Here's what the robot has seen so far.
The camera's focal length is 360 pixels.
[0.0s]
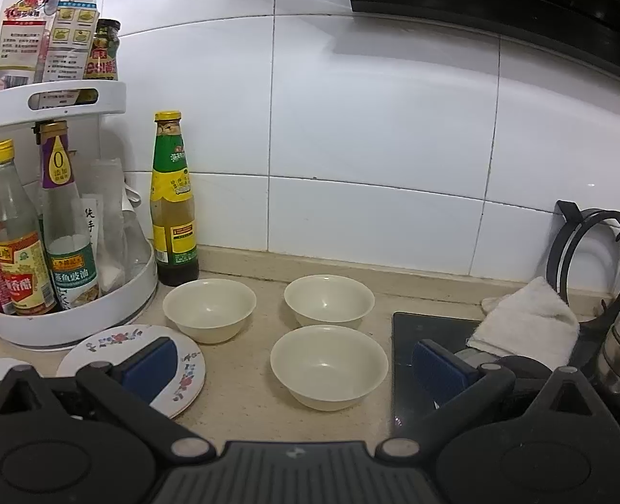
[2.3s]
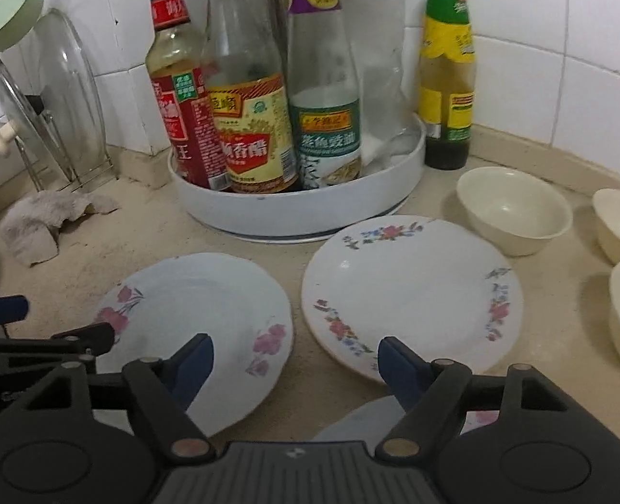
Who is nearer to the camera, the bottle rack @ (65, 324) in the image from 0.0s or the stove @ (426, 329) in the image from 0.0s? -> the bottle rack
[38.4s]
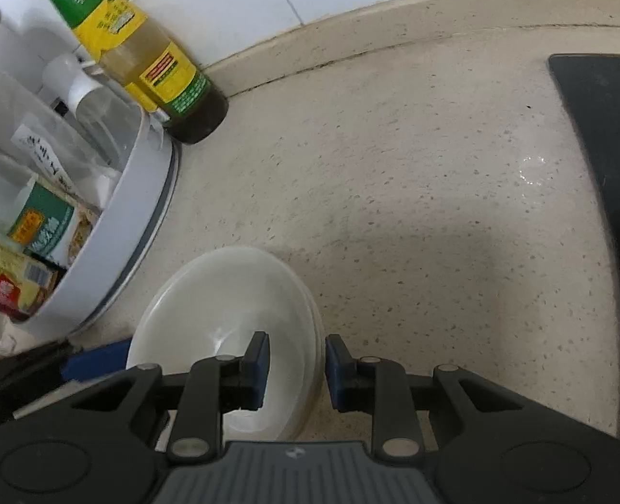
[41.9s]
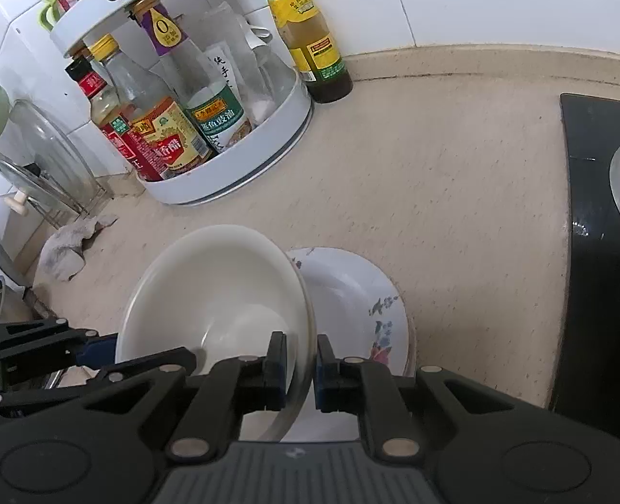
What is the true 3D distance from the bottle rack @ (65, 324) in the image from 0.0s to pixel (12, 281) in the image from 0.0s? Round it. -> 9 centimeters
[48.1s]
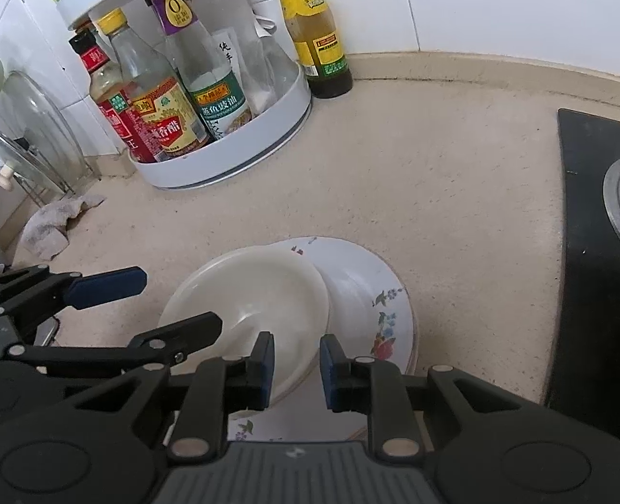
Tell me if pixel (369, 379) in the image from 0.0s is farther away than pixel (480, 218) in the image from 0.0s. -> no
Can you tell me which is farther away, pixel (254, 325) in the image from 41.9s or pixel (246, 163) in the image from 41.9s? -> pixel (246, 163) in the image from 41.9s
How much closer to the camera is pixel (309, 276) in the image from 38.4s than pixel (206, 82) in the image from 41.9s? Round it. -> 17 centimeters
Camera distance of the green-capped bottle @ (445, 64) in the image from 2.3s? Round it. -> 33 centimeters
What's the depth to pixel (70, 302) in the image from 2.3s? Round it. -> 30 centimeters
